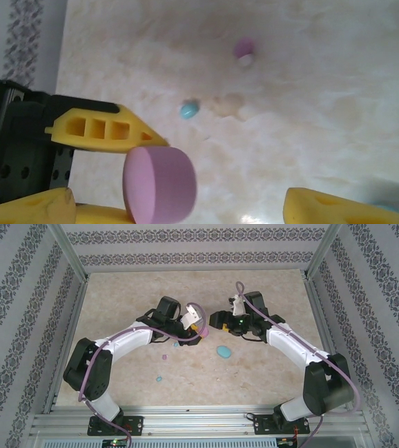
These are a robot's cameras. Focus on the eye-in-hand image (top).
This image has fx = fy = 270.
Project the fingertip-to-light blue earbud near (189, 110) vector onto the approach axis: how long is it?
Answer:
20.0 centimetres.
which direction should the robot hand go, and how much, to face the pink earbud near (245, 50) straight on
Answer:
Right: 6.4 centimetres, then up: 0.2 centimetres.
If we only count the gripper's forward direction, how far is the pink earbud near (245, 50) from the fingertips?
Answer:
18.3 centimetres.
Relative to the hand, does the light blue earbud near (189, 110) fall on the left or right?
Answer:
Right.
